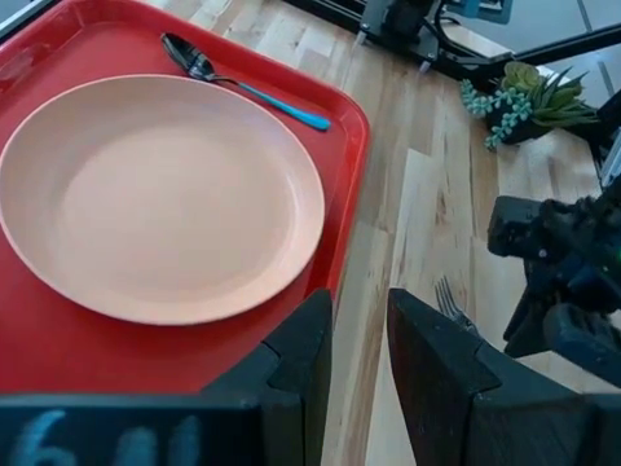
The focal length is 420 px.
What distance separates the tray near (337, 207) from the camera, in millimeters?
430 millimeters

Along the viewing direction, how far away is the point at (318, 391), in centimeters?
6.7 centimeters

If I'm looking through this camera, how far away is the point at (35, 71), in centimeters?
41.5 centimeters

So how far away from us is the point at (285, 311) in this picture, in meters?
0.358 meters

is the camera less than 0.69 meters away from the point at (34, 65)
yes

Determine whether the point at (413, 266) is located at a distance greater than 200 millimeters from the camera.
yes

